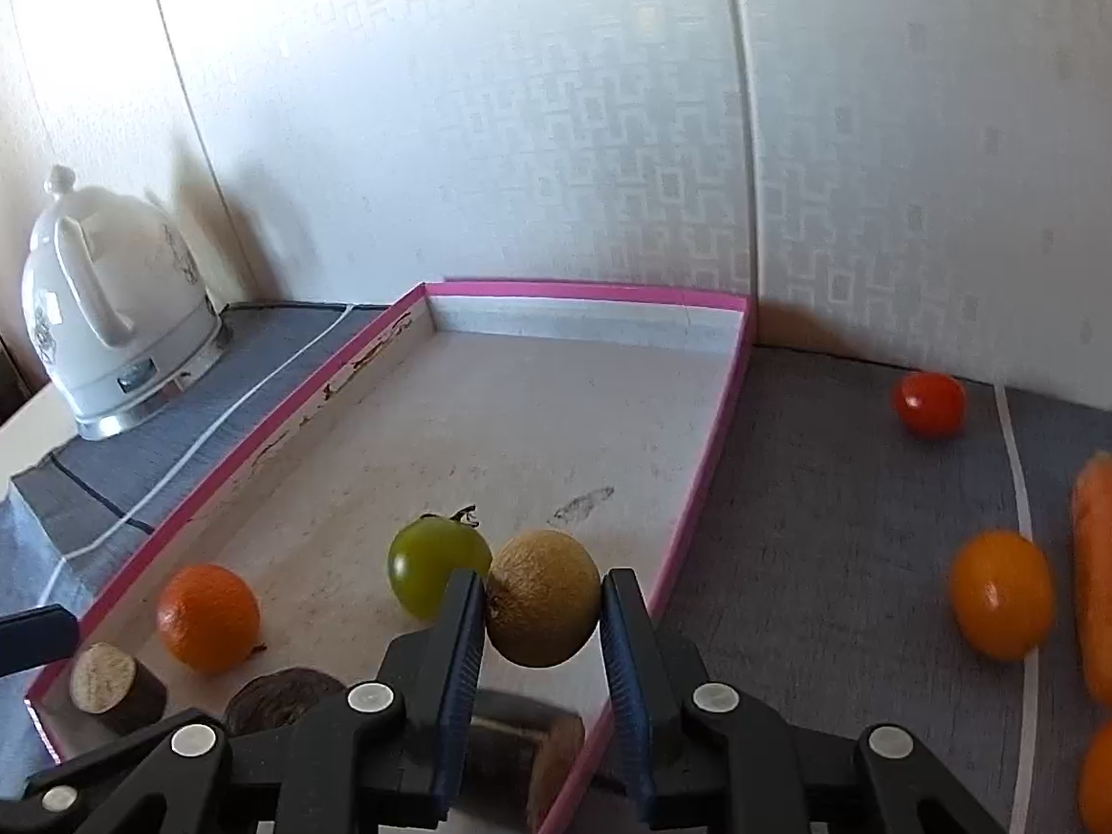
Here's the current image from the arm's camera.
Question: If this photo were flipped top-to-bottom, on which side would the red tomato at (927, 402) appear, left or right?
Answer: right

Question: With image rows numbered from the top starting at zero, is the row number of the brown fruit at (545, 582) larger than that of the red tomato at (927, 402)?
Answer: yes

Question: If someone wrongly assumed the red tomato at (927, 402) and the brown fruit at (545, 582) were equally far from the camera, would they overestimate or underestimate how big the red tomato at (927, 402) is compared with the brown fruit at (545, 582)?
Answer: underestimate

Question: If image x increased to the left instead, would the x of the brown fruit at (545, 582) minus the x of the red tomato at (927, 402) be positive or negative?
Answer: positive

